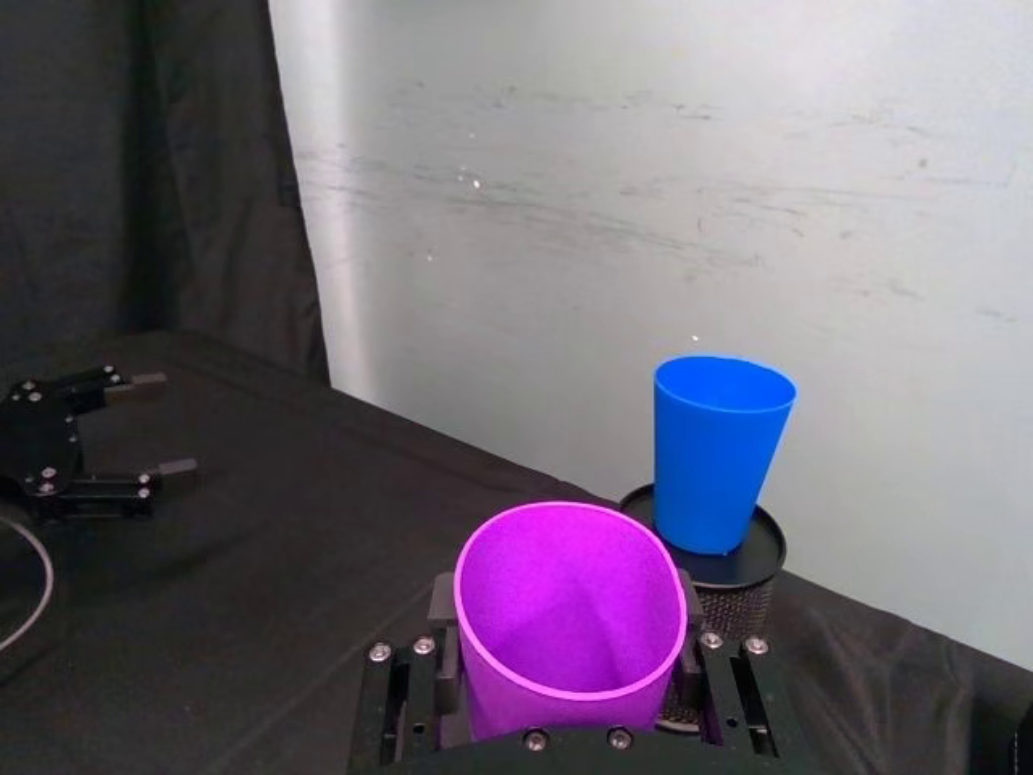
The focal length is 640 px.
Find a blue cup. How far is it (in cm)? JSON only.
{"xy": [704, 456], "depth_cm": 27.7}
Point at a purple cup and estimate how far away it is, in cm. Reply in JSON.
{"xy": [568, 590], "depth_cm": 17.0}
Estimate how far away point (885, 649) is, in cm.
37.6
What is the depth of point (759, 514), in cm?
33.6
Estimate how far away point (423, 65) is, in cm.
82.6
